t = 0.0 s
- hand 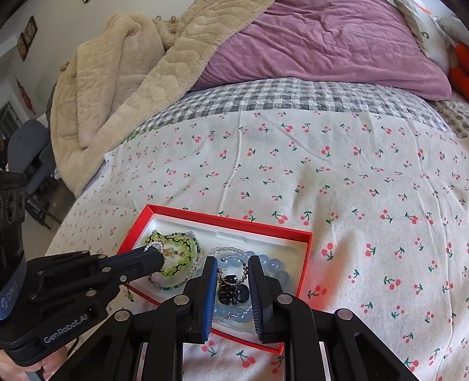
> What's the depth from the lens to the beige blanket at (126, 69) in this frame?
approx. 59 centimetres
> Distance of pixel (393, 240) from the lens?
approx. 15 centimetres
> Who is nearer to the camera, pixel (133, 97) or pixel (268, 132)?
pixel (268, 132)
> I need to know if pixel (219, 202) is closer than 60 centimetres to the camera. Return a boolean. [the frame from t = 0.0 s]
true
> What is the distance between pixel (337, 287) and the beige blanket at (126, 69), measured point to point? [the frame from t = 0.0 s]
approx. 89 centimetres
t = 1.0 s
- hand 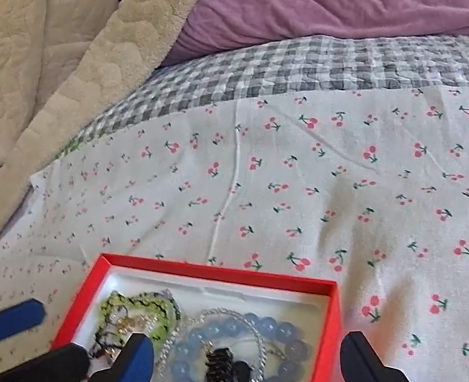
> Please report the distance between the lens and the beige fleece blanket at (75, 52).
approx. 71 centimetres
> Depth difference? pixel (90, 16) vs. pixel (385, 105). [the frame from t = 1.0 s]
approx. 44 centimetres
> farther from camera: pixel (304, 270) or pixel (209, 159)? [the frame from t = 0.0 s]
pixel (209, 159)
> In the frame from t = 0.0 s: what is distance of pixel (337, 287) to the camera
approx. 14 centimetres
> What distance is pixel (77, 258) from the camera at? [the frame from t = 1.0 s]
approx. 33 centimetres
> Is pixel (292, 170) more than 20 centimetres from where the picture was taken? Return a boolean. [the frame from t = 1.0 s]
true
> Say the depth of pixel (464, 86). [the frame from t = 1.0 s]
approx. 27 centimetres
